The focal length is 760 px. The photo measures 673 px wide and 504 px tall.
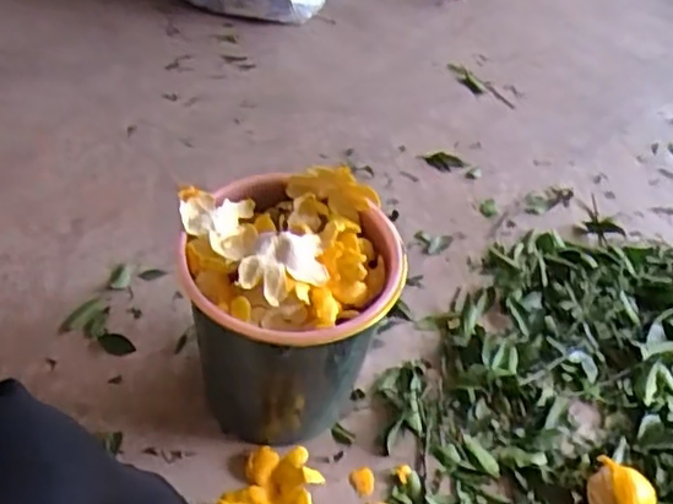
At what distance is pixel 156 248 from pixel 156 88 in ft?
1.28

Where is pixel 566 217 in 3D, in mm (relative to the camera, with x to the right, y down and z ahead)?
(347, -51, 1176)

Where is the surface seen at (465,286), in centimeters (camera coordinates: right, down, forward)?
(17.6, 4.7, 105.6)

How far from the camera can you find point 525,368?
963 mm

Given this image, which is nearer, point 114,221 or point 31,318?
point 31,318

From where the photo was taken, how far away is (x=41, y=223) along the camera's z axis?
1.03 metres

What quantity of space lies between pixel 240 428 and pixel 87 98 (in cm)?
61.4

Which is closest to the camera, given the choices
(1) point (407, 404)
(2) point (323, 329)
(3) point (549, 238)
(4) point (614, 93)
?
(2) point (323, 329)

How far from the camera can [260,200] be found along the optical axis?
0.81 metres

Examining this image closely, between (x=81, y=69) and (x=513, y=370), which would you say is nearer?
(x=513, y=370)

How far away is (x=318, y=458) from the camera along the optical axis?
84.6cm

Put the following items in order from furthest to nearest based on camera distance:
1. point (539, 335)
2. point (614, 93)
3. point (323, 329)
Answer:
point (614, 93) > point (539, 335) > point (323, 329)

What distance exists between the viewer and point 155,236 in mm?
1060

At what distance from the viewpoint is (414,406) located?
2.952 feet

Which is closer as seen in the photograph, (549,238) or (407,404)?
(407,404)

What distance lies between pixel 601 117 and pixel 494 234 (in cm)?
38.5

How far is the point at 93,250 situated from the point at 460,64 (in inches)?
30.05

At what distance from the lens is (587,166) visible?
4.207 ft

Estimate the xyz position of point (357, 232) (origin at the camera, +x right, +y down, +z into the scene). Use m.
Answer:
(0.021, -0.020, 0.784)

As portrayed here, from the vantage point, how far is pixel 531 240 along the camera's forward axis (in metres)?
1.12

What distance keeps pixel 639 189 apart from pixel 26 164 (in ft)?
3.08

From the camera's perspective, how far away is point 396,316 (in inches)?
39.52

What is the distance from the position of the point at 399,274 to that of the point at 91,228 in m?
0.51
